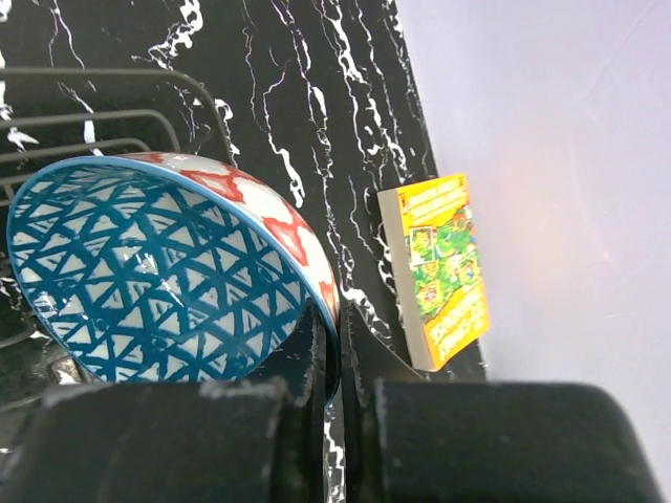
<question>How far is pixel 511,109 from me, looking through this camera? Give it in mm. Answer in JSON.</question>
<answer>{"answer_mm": 440}</answer>
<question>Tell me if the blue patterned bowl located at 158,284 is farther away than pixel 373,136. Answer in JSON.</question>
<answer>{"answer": false}</answer>
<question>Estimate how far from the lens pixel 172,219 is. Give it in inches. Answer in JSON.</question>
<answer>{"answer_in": 6.1}</answer>
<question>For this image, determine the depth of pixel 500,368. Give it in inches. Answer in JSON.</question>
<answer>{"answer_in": 22.1}</answer>
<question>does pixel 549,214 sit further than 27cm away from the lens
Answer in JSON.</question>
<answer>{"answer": true}</answer>
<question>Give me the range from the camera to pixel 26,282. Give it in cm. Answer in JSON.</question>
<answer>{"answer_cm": 14.9}</answer>
